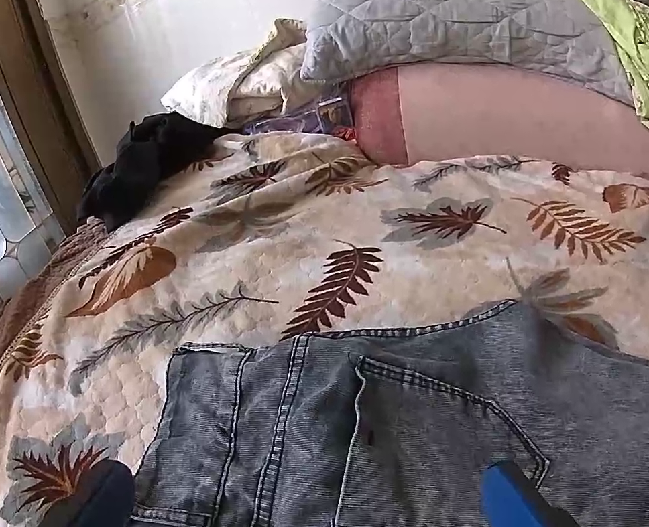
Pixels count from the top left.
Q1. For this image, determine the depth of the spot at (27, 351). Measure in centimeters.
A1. around 41 cm

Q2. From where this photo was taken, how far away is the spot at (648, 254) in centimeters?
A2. around 39 cm

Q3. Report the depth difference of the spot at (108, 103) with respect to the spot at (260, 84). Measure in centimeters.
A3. around 40 cm

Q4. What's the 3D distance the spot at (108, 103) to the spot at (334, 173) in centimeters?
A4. around 93 cm

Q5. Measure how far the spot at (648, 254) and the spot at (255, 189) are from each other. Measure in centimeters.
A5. around 58 cm

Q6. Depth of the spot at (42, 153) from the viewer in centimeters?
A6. around 98 cm

